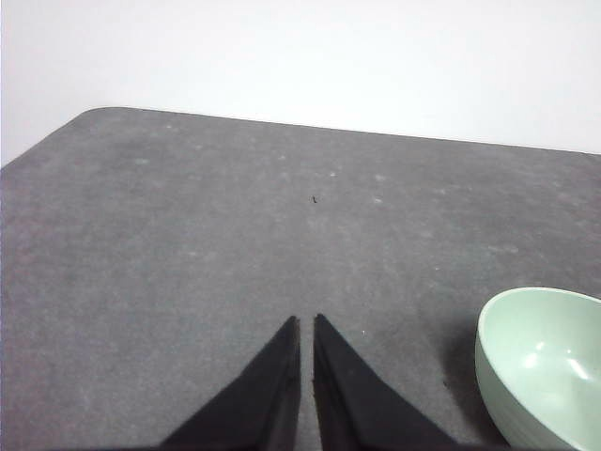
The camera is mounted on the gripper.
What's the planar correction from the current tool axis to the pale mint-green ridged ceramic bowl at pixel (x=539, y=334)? Move the gripper 15.6 cm to the right and 9.9 cm down.
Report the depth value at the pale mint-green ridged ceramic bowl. I'd estimate 29.0 cm.
